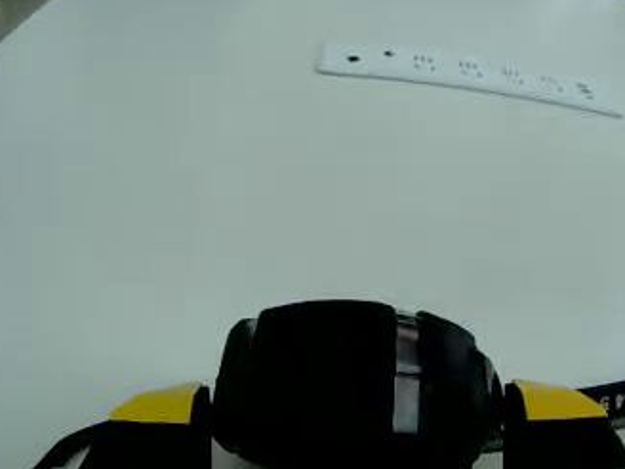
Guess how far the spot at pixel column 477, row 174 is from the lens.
24.8 centimetres.
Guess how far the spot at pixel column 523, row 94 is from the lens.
30.9 centimetres.
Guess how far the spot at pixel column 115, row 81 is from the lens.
30.3 centimetres.
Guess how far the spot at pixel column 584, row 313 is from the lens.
18.8 centimetres.
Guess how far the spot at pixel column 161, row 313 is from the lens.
19.0 centimetres.
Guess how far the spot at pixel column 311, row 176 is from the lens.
24.3 centimetres.
